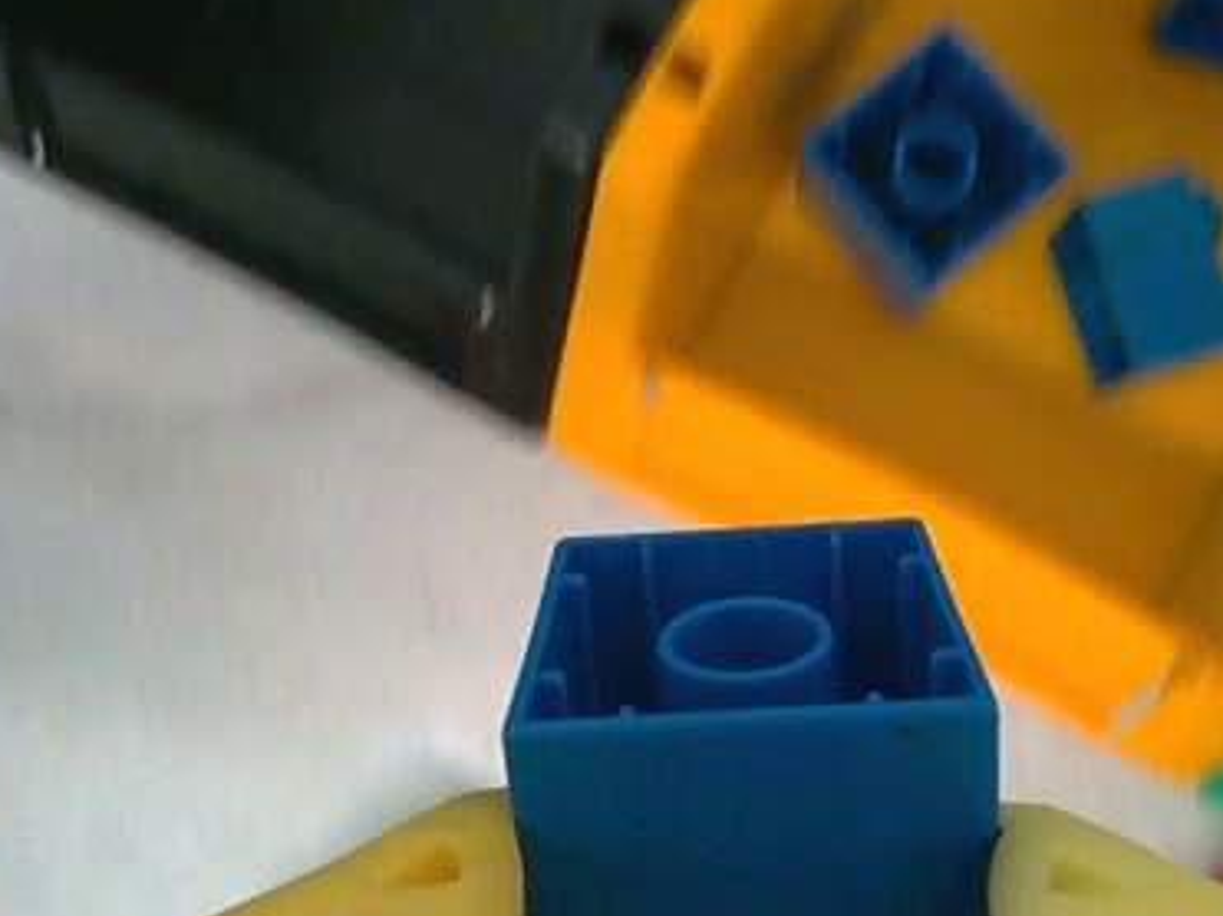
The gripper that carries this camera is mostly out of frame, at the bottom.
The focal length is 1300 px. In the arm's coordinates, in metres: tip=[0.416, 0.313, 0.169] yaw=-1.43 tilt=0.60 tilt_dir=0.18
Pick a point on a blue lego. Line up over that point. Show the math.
Blue lego: pixel (931, 159)
Where the gripper would land: (756, 881)
Gap right in the picture ≈ 0.027 m
Gap up in the picture ≈ 0.090 m
Picture right, in the arm's axes = (cos(yaw), sin(yaw)) = (cos(-1.43), sin(-1.43)) = (0.140, -0.990)
Picture up, in the arm's axes = (-sin(yaw), cos(yaw)) = (0.990, 0.140)
Move = gap right × picture right + gap up × picture up = 0.027 × (0.140, -0.990) + 0.090 × (0.990, 0.140) = (0.093, -0.014) m
Goal = tip + move = (0.416, 0.313) + (0.093, -0.014) = (0.509, 0.299) m
Length of the move = √(0.093² + (-0.014)²) = 0.094 m
Lined up before moving (within 0.02 m)? 0.094 ≥ 0.02, so no
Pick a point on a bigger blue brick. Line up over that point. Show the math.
Bigger blue brick: pixel (756, 719)
Where the gripper would land: (756, 881)
Gap right in the picture ≈ 0.000 m
Gap up in the picture ≈ 0.012 m
Picture right, in the arm's axes = (cos(yaw), sin(yaw)) = (cos(-1.43), sin(-1.43)) = (0.140, -0.990)
Picture up, in the arm's axes = (-sin(yaw), cos(yaw)) = (0.990, 0.140)
Move = gap right × picture right + gap up × picture up = 0.000 × (0.140, -0.990) + 0.012 × (0.990, 0.140) = (0.012, 0.002) m
Goal = tip + move = (0.416, 0.313) + (0.012, 0.002) = (0.428, 0.315) m
Length of the move = √(0.012² + 0.002²) = 0.012 m
Lined up before moving (within 0.02 m)? 0.012 < 0.02, so yes
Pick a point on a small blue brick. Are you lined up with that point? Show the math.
Small blue brick: pixel (1135, 255)
Where the gripper would land: (756, 881)
Gap right in the picture ≈ 0.060 m
Gap up in the picture ≈ 0.072 m
Picture right, in the arm's axes = (cos(yaw), sin(yaw)) = (cos(-1.43), sin(-1.43)) = (0.140, -0.990)
Picture up, in the arm's axes = (-sin(yaw), cos(yaw)) = (0.990, 0.140)
Move = gap right × picture right + gap up × picture up = 0.060 × (0.140, -0.990) + 0.072 × (0.990, 0.140) = (0.080, -0.049) m
Goal = tip + move = (0.416, 0.313) + (0.080, -0.049) = (0.496, 0.264) m
Length of the move = √(0.080² + (-0.049)²) = 0.094 m
Lined up (within 0.02 m)? 0.094 ≥ 0.02, so no
